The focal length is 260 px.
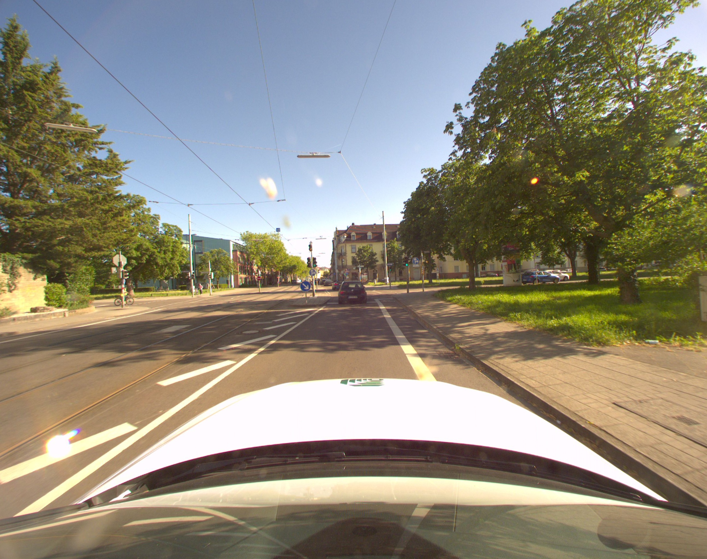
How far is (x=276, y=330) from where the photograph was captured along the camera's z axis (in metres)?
7.96

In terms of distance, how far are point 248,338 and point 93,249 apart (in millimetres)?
20283

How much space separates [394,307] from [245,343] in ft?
27.7

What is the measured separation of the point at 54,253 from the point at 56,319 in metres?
7.47

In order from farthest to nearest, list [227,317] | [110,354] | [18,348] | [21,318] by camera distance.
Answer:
[21,318] → [227,317] → [18,348] → [110,354]

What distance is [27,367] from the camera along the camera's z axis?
5.15m

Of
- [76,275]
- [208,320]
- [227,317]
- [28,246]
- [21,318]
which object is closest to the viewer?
[208,320]

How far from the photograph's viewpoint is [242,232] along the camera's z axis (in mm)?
78202

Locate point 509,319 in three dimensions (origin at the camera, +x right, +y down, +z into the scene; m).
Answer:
(4.35, 1.18, 7.60)

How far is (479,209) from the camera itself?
1001cm

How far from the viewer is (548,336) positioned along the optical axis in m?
5.70

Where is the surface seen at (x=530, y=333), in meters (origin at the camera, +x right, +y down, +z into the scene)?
(3.90, 1.25, 5.98)

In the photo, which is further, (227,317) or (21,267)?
(21,267)

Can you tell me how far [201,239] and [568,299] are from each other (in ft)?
265

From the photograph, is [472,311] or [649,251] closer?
[649,251]

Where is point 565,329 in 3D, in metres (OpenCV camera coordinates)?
(4.53, 1.11, 5.80)

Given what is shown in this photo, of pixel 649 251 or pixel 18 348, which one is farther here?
pixel 18 348

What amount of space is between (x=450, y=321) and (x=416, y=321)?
54.8 inches

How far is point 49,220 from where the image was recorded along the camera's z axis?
16.8 metres

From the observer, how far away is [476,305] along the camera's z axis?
10.7 metres

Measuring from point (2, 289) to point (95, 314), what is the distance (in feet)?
12.9

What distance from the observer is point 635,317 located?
262 inches

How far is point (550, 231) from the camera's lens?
9.29 metres
